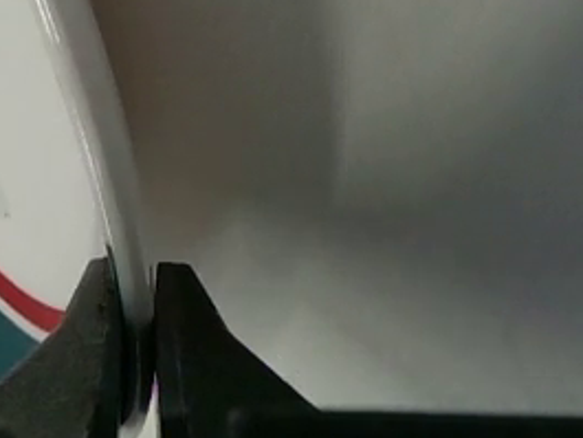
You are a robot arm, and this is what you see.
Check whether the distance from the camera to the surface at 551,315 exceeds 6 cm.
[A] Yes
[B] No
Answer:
[A] Yes
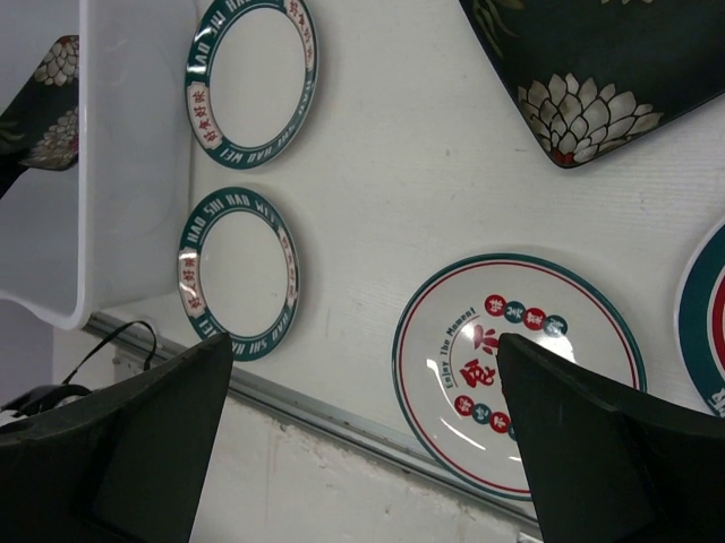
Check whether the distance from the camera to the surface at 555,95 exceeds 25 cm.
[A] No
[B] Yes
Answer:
[B] Yes
